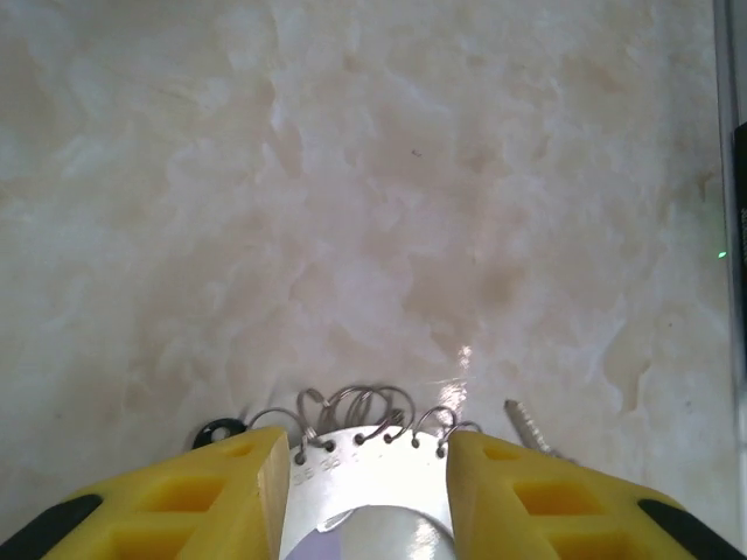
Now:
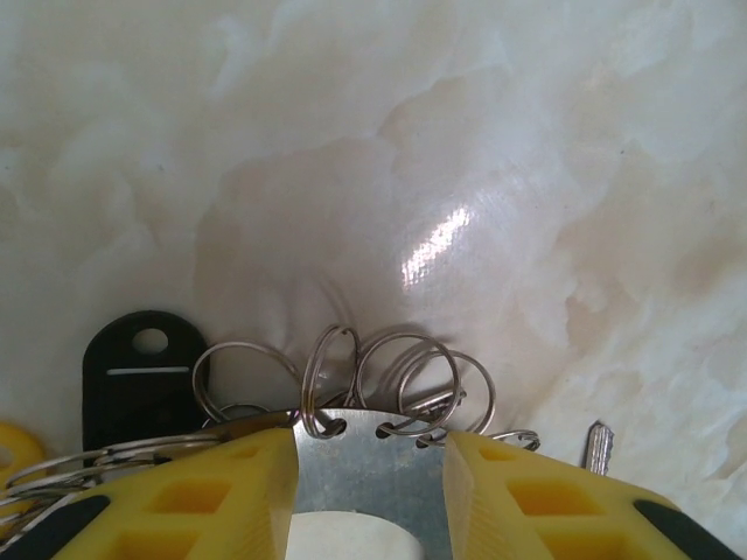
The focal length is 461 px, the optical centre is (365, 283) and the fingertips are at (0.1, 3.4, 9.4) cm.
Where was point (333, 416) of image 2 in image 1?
[325, 439]
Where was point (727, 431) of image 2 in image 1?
[603, 373]
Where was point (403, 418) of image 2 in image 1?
[369, 427]
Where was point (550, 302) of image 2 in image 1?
[421, 340]
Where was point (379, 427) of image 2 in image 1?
[355, 438]
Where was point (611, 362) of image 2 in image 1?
[484, 359]
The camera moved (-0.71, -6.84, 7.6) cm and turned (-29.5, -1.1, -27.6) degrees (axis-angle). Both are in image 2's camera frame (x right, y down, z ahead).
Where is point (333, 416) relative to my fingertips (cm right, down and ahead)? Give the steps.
In image 1: (325, 439)
Lens distortion: small
With the camera's turn undone = (325, 439) rotated by (29.5, 1.1, 27.6) degrees = (325, 171)
Parallax in y = 171 - 416 = -245 px
Pixels from centre = 171 - 283 = -112 px
Depth = (focal length * move down - pixels from centre * move ahead) / parallax = (461 * (-6.84) - (-112) * 7.6) / (-245) = (-3153.24 - (-851.2)) / (-245) = -2302.04 / (-245) = 9.4 cm
Right of the camera = (x - centre x) * depth / focal length = (333 - 365) * 9.4 / 461 = -0.7 cm
Down from the camera = (y - centre y) * depth / focal length = (416 - 283) * 9.4 / 461 = 2.7 cm
Offset = (right, down, depth) - fingertips = (-0.7, 2.7, 9.4) - (0.1, 3.4, 9.4) = (-0.8, -0.7, 0.0) cm
Between the fingers? yes
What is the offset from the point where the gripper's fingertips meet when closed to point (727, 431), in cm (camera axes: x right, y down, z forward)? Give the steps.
In image 1: (603, 373)
Lens distortion: small
With the camera's turn undone = (603, 373) rotated by (29.5, 1.1, 27.6) degrees = (596, 243)
Parallax in y = 243 - 431 = -188 px
Pixels from centre = 243 - 283 = -40 px
Depth = (focal length * move down - pixels from centre * move ahead) / parallax = (461 * (-6.84) - (-40) * 7.6) / (-188) = (-3153.24 - (-304)) / (-188) = -2849.24 / (-188) = 15.2 cm
Right of the camera ~ 12.1 cm
Down from the camera ~ 4.9 cm
Offset = (right, down, depth) - fingertips = (12.1, 4.9, 15.2) - (0.1, 3.4, 9.4) = (12.0, 1.5, 5.8) cm
Between the fingers? no
